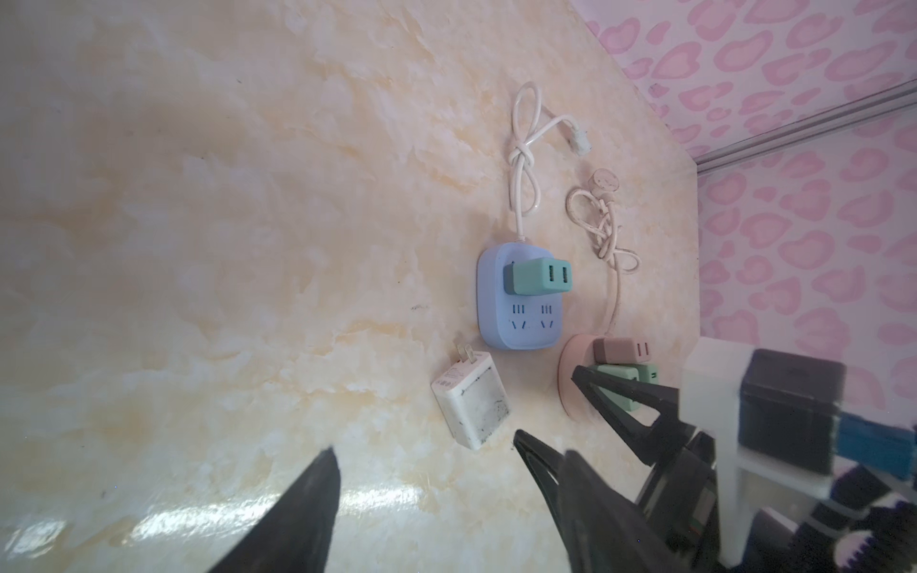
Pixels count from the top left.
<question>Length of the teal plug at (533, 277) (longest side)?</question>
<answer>5.8 cm</answer>
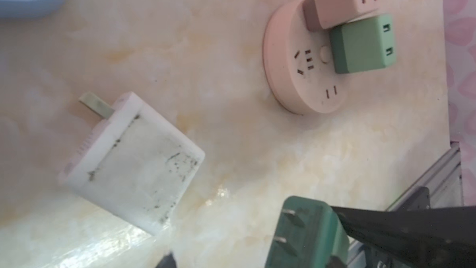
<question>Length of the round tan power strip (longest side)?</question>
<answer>9.3 cm</answer>
